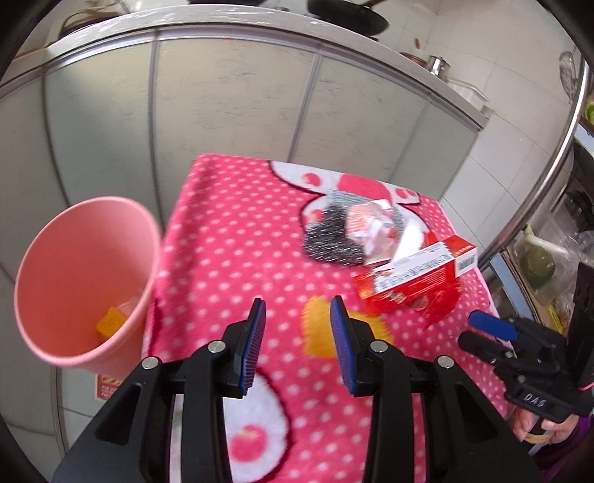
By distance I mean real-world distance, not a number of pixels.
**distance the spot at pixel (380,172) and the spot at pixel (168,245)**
724 mm

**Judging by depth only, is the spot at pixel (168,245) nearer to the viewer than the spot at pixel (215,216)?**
Yes

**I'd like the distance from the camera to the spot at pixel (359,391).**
63 mm

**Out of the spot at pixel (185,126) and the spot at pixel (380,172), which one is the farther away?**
The spot at pixel (380,172)

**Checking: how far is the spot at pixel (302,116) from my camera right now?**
527 mm

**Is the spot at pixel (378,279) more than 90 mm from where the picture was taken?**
Yes

